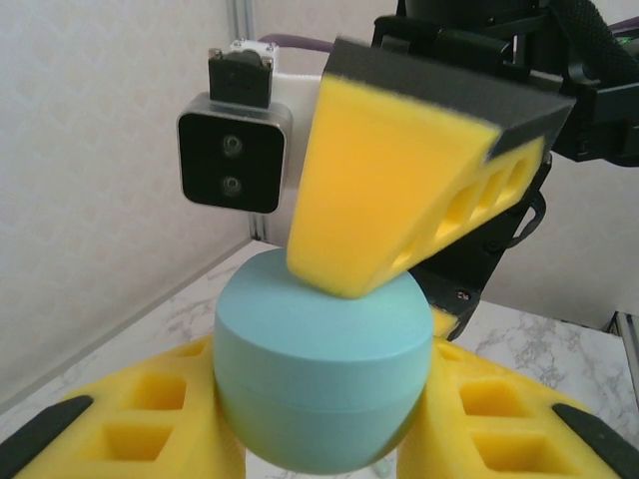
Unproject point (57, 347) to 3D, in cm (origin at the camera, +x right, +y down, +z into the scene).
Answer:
(-38.4, 16.1, 56.9)

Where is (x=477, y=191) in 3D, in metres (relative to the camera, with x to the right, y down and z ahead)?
(0.030, -0.009, 0.072)

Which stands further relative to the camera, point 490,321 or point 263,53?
point 490,321

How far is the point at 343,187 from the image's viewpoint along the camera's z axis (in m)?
0.07

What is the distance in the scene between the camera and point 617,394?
0.50 meters

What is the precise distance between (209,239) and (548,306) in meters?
0.67

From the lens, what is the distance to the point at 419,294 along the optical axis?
0.241ft

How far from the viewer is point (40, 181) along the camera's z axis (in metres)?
0.49

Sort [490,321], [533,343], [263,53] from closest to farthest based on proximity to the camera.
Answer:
[263,53] → [533,343] → [490,321]

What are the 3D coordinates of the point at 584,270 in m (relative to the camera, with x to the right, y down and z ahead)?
(0.449, 0.054, 0.649)

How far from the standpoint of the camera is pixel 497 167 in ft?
0.24

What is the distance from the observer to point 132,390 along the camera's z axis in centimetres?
6.2

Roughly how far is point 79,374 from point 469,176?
0.63m

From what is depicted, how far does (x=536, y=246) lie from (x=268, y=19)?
25.17 inches

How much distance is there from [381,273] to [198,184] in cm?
11.1

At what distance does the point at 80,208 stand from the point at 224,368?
1.937 feet

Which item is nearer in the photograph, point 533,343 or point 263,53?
point 263,53

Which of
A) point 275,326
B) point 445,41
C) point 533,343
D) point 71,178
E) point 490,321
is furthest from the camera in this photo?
point 490,321

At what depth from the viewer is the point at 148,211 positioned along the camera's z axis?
2.161ft

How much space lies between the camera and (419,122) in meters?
0.06

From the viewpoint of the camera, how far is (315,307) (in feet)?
0.21

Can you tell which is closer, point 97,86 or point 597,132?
point 597,132
